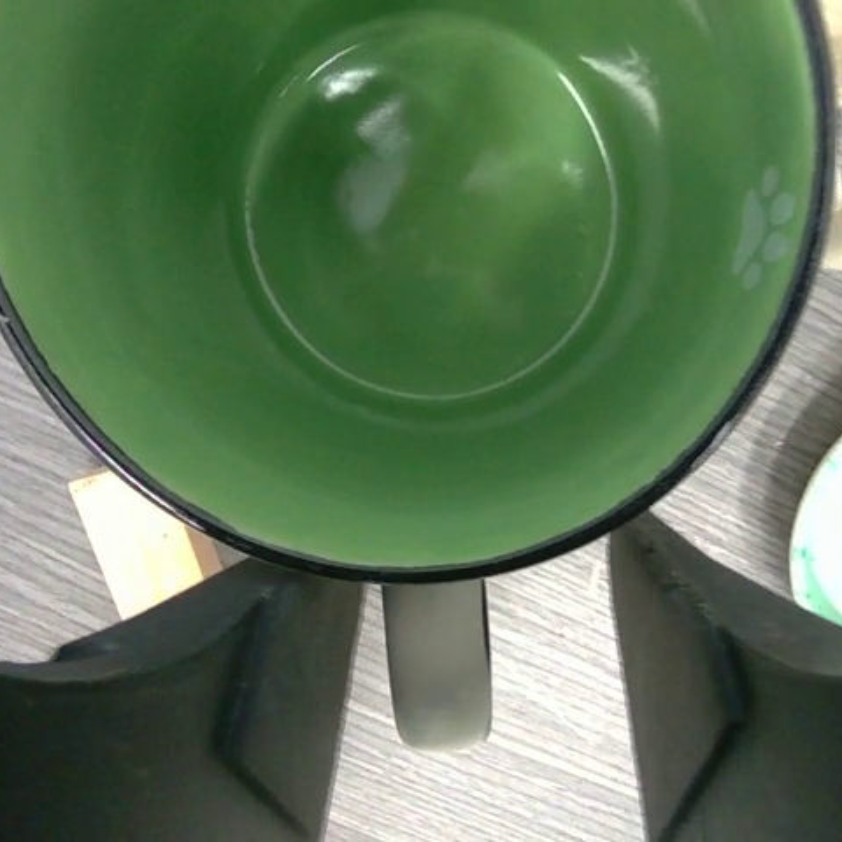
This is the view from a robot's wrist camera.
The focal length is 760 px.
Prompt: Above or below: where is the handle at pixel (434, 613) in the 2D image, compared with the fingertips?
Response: below

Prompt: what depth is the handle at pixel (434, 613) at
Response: roughly 114 millimeters

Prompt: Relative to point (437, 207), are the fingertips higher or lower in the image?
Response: lower

